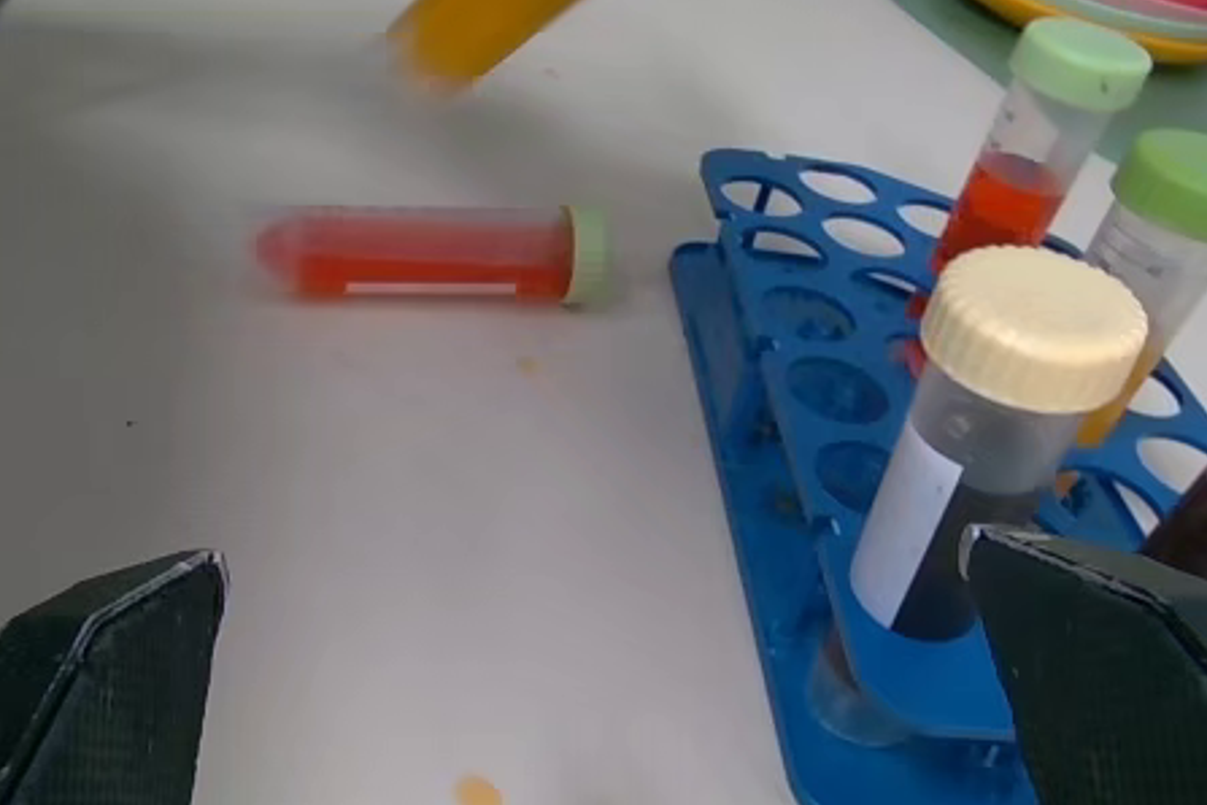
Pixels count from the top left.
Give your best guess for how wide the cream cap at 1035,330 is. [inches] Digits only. 1.3
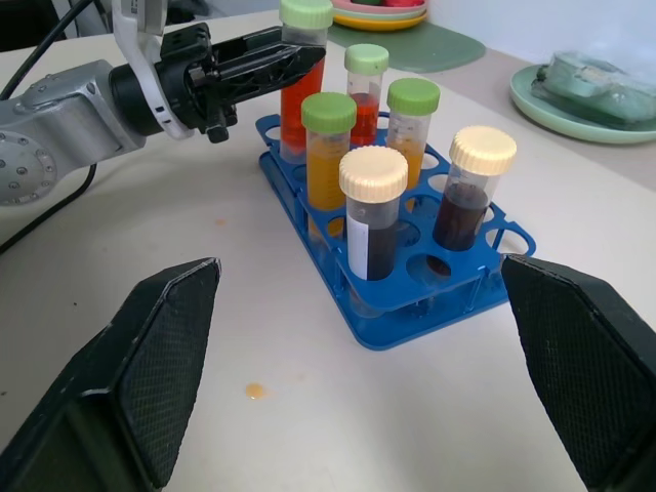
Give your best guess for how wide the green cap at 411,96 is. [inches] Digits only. 1.3
